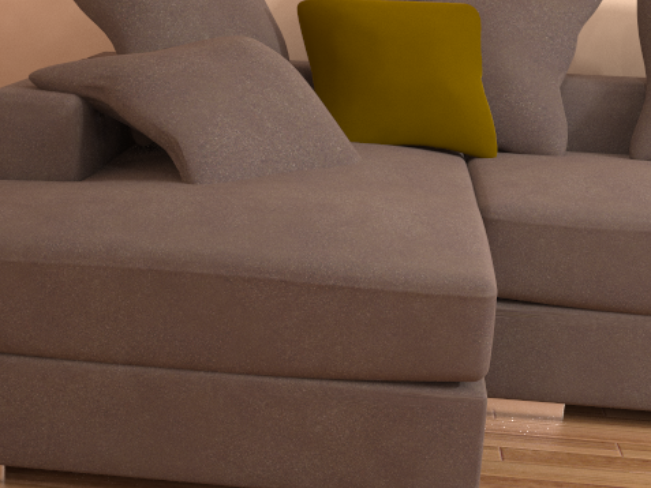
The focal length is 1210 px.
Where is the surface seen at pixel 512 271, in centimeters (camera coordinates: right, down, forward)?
(46, 7, 300)

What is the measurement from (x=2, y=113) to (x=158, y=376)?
3.09 feet

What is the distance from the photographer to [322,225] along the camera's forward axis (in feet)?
8.40

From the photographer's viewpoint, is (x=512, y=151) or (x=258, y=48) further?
(x=512, y=151)

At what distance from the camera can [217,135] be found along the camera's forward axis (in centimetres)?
291

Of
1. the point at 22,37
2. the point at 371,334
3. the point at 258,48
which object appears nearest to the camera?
the point at 371,334

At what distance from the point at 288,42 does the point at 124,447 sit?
7.24 ft

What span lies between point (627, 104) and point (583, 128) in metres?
0.15

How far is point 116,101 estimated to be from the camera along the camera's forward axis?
294 cm

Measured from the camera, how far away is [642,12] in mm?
3832

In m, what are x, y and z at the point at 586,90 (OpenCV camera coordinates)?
(0.81, -0.48, 3.87)

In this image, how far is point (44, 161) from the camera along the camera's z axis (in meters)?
3.02

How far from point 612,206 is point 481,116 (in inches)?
29.8

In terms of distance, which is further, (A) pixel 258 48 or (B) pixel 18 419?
(A) pixel 258 48

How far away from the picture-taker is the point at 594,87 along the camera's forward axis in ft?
12.7

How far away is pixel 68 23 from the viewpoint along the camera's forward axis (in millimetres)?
4385

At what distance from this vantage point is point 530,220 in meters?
2.97

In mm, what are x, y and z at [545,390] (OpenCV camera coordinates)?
(550, 369, 3074)

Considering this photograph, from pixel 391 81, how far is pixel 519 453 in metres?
1.24

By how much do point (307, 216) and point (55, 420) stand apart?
0.69m

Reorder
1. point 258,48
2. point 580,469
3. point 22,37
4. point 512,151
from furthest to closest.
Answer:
1. point 22,37
2. point 512,151
3. point 258,48
4. point 580,469

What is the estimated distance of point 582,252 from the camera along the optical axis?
2974mm

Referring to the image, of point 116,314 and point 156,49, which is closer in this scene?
point 116,314
